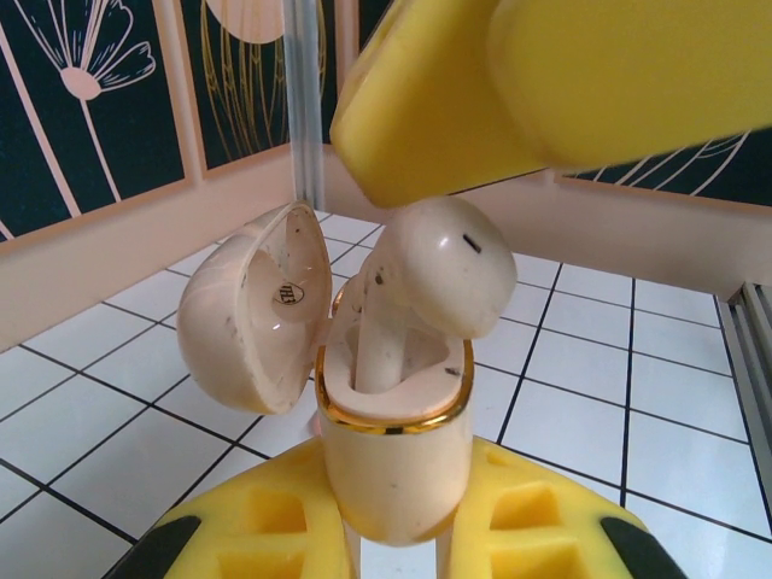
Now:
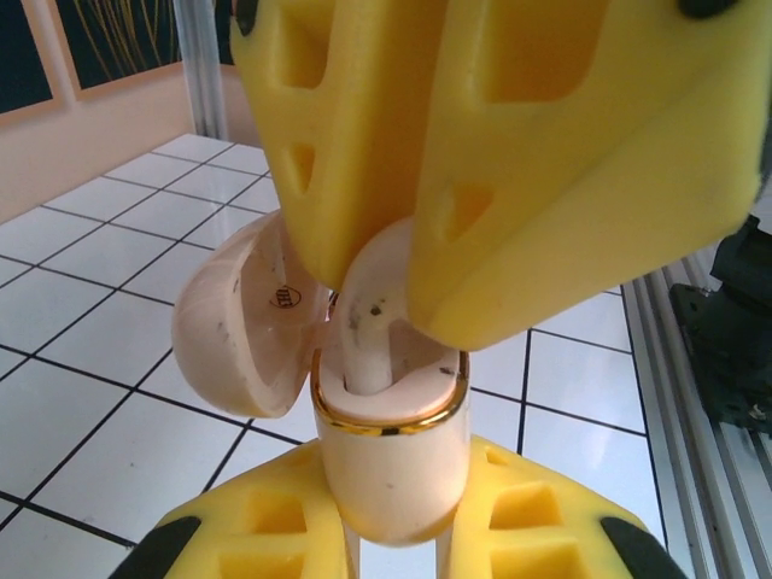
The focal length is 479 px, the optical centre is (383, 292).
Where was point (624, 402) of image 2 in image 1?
[741, 499]
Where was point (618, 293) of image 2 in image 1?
[726, 375]
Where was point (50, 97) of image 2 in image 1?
[182, 177]
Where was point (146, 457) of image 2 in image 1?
hidden
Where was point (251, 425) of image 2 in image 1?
hidden
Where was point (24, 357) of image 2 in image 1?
[145, 406]
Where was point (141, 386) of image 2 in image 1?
[242, 441]
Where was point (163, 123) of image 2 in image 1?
[270, 196]
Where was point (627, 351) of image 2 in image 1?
[741, 441]
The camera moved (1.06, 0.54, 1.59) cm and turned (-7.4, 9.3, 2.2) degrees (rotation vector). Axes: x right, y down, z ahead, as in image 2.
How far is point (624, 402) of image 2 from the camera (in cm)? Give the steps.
Match in image 1: (741, 499)
Lens distortion: small
Corrected for the turn = (741, 499) rotated by (7.4, -9.3, -2.2) degrees = (626, 403)
Shift in x = 626 - 624 = 2 px, too small to triangulate
Estimated depth ≈ 40.8 cm
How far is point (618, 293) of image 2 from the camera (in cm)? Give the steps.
Match in image 1: (726, 375)
Lens distortion: small
Corrected for the turn = (726, 375) rotated by (7.4, -9.3, -2.2) degrees = (618, 297)
Shift in y = 297 - 293 = 4 px, too small to triangulate
Estimated depth ≈ 54.0 cm
